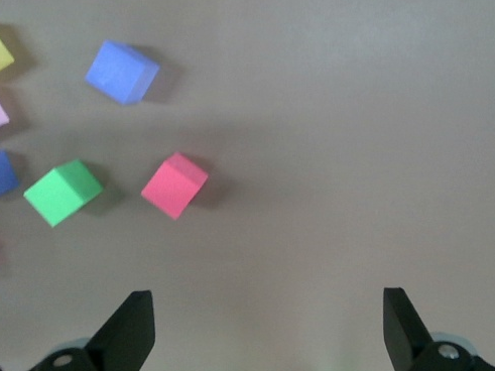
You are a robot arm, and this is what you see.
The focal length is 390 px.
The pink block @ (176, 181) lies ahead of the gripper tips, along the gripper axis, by 0.371 meters.
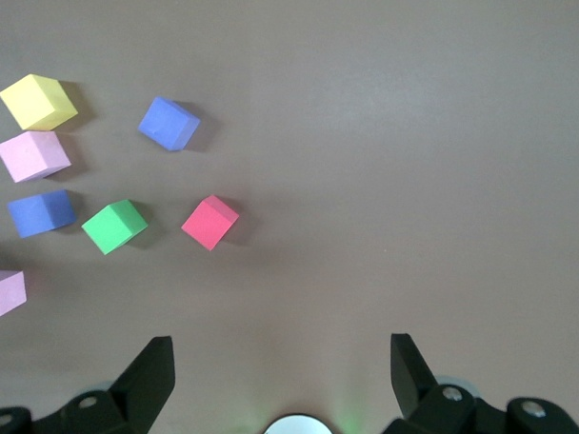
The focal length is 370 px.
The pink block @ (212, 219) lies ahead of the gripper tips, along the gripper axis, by 0.426 meters.
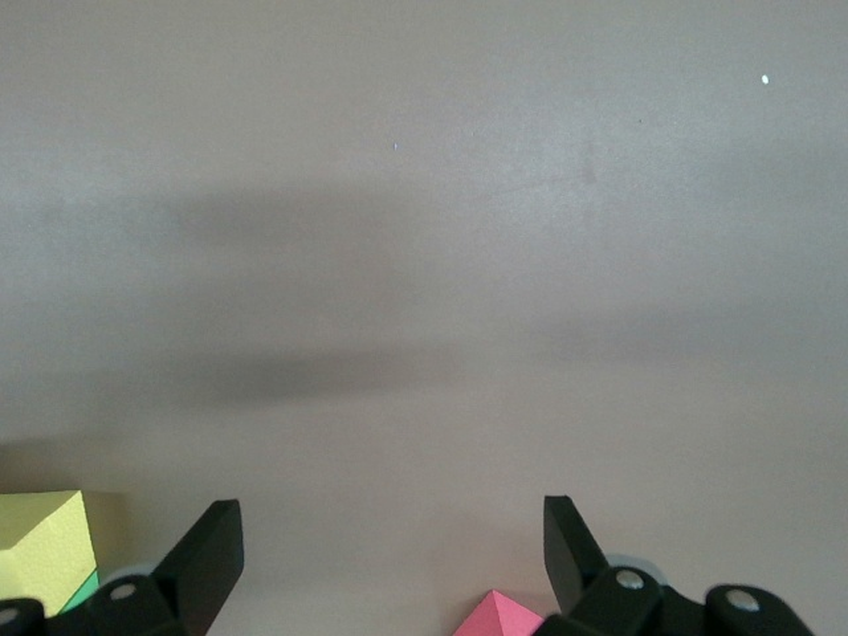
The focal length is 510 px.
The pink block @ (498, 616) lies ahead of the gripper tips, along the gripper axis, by 0.166 meters.
